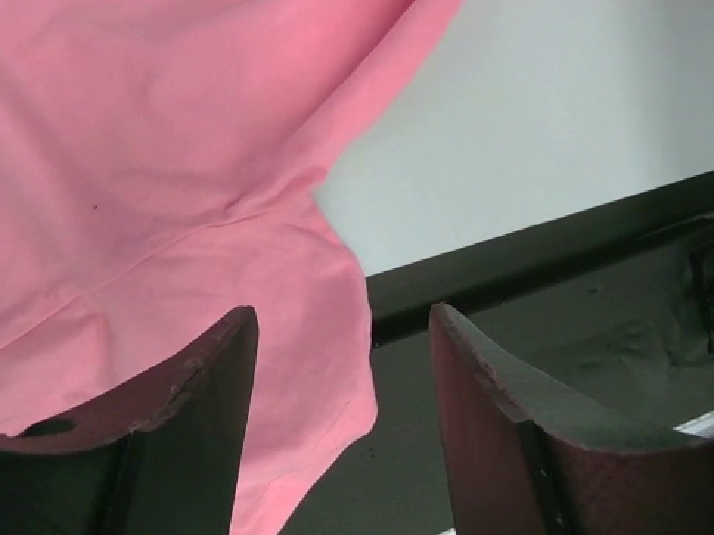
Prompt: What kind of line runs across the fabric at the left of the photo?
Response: A seam-like line

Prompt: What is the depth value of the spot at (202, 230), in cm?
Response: 27.3

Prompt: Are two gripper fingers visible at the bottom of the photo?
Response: Yes, two fingers

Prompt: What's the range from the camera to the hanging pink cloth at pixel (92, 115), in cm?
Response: 25.0

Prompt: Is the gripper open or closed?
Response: Open

